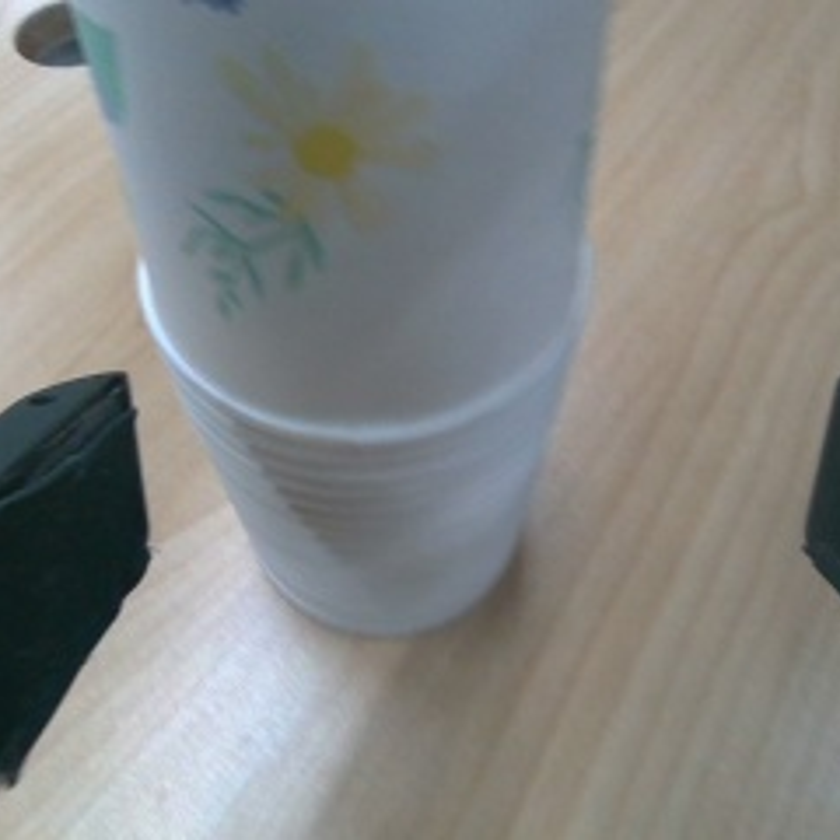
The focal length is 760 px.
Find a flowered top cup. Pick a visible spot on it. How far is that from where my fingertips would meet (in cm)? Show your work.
Where the fingertips would meet: at (498, 433), depth ≈ 11.2 cm
Flowered top cup: at (351, 134), depth ≈ 7.2 cm
Ahead = object depth - fingertip depth = 7.2 - 11.2 = -4.0 cm
Right of the fingertips ≈ -1.7 cm
Down from the fingertips ≈ -2.9 cm
Straight-line distance = √(ahead² + right² + down²) = √((-4.0)² + (-1.7)² + (-2.9)²) = 5.2 cm
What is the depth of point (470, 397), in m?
0.106
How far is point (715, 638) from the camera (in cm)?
18.8
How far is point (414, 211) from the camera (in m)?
0.080
